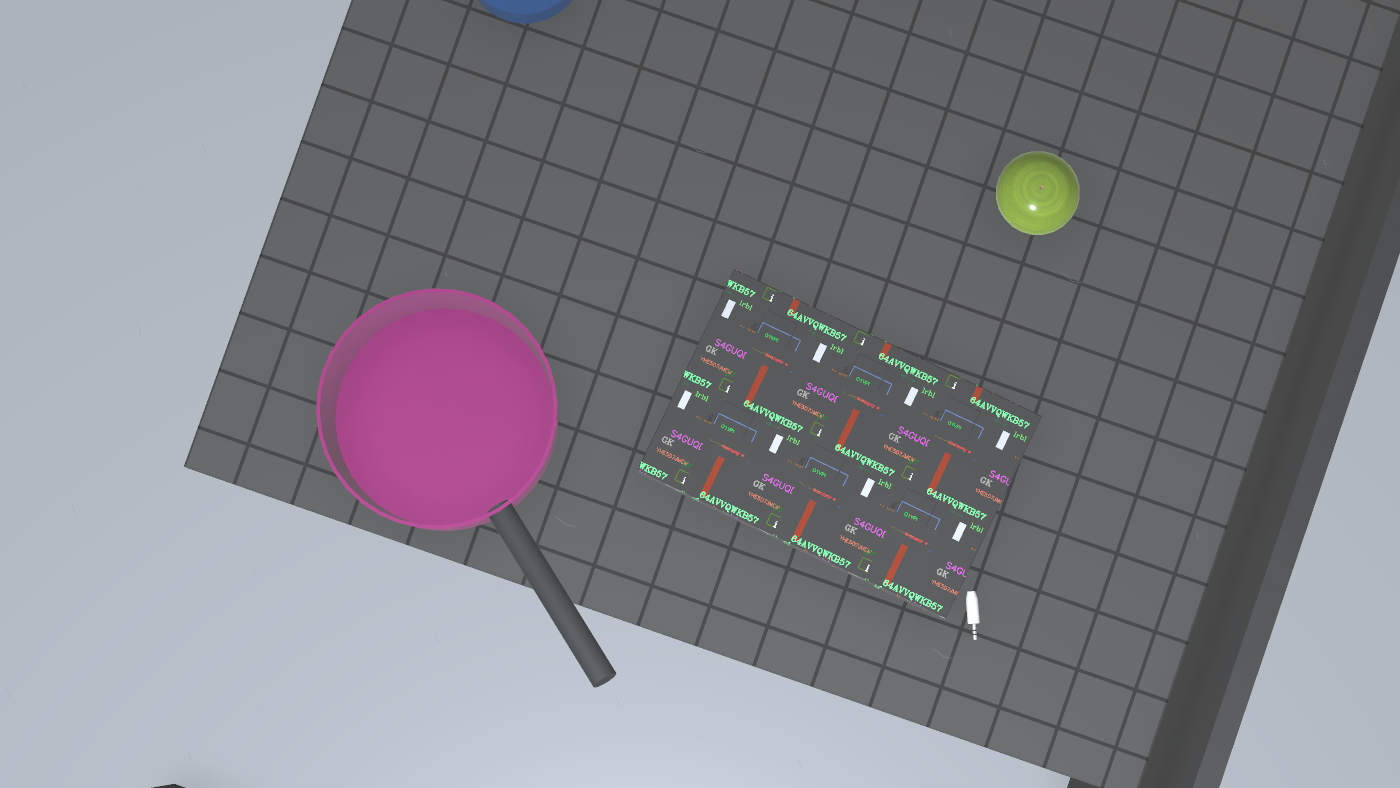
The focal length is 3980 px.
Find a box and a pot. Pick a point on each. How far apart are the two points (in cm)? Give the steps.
Box: at (839, 444), depth ≈ 336.1 cm
Pot: at (449, 429), depth ≈ 340.9 cm
Gap across the image ≈ 33.2 cm
Depth gap = 340.9 - 336.1 = 4.8 cm
Straight-line distance = √(gap across the image² + depth gap²) = √(33.2² + 4.8²) = 33.5 cm
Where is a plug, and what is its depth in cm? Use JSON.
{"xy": [972, 611], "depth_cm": 339.2}
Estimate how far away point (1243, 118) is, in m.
3.43
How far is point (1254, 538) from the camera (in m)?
3.37
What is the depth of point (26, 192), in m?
4.25
